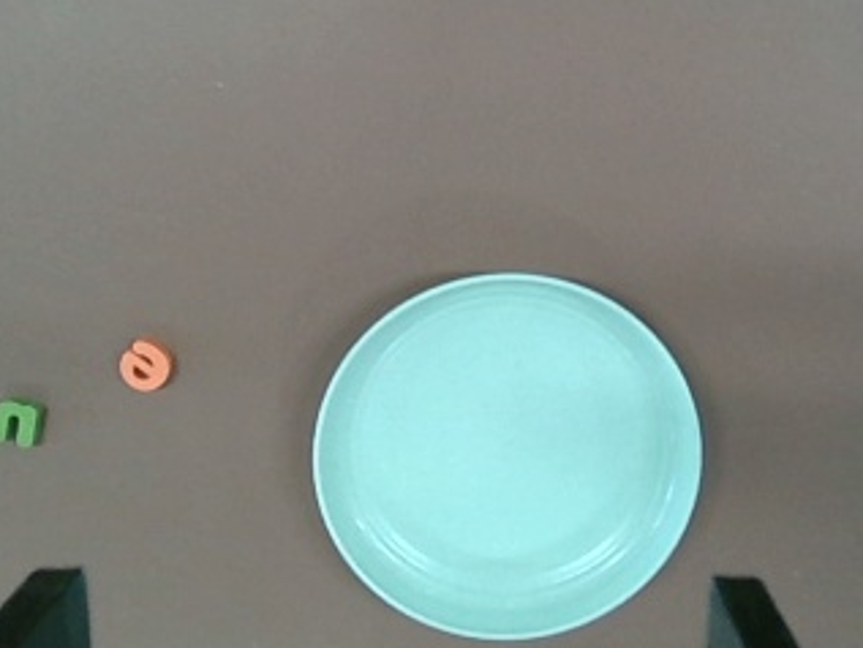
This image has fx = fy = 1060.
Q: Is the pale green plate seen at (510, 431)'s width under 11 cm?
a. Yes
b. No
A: b. No
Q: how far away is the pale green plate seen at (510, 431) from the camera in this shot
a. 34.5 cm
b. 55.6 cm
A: b. 55.6 cm
